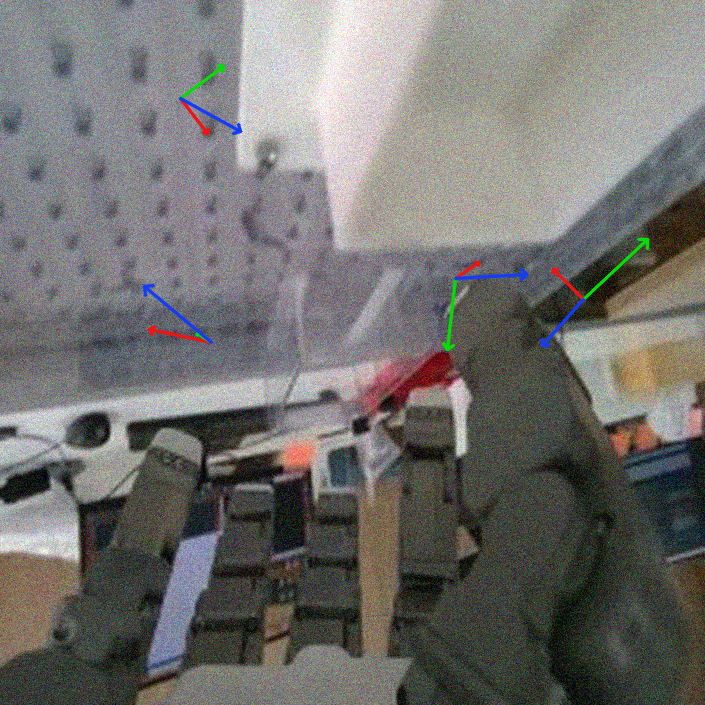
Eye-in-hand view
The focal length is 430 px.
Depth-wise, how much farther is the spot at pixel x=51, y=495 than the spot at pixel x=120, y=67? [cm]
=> Approx. 84.3 centimeters.
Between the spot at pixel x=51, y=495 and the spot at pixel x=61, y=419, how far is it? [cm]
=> Approx. 39.1 centimeters.
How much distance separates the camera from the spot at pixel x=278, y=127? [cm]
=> Approx. 18.7 centimeters.
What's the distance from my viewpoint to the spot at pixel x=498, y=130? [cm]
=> Approx. 20.4 centimeters.
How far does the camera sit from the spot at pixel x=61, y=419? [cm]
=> Approx. 71.7 centimeters.
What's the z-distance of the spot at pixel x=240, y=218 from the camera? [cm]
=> Approx. 24.8 centimeters.
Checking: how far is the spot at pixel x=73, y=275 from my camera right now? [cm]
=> Approx. 26.1 centimeters.
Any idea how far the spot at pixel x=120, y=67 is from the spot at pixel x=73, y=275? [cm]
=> Approx. 14.1 centimeters.
